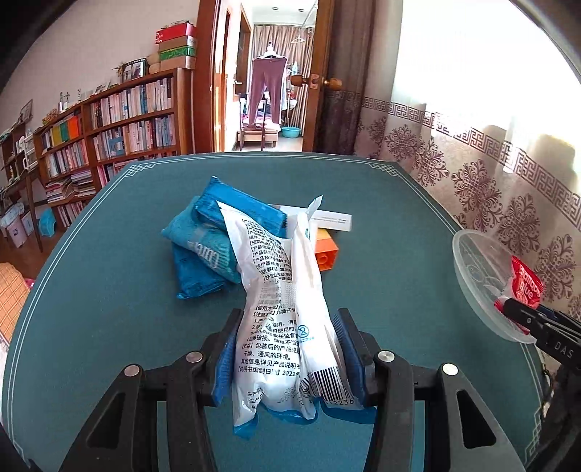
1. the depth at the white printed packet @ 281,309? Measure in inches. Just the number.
3.7
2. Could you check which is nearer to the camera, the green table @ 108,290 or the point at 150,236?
green table @ 108,290
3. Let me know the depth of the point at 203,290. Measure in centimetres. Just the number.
19.8
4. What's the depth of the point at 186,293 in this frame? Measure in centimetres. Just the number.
19.2
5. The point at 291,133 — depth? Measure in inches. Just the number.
142.8
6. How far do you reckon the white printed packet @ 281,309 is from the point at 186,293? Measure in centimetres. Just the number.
13.7
